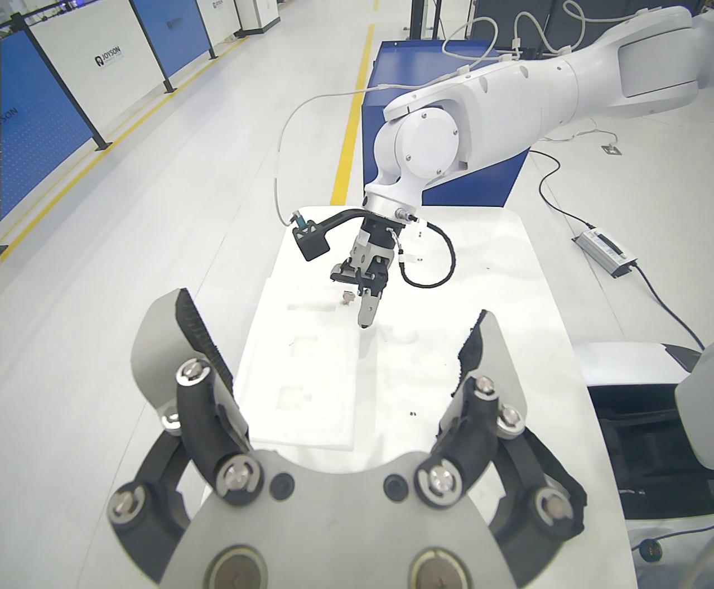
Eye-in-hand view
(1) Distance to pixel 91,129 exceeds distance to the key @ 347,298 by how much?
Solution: 1.89 metres
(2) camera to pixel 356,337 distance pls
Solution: 0.47 metres
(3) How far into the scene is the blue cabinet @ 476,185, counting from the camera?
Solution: 0.70 metres
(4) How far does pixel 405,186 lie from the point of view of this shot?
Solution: 0.32 metres
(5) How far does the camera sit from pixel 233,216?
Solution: 1.73 metres
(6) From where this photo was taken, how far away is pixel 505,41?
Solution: 2.85 metres
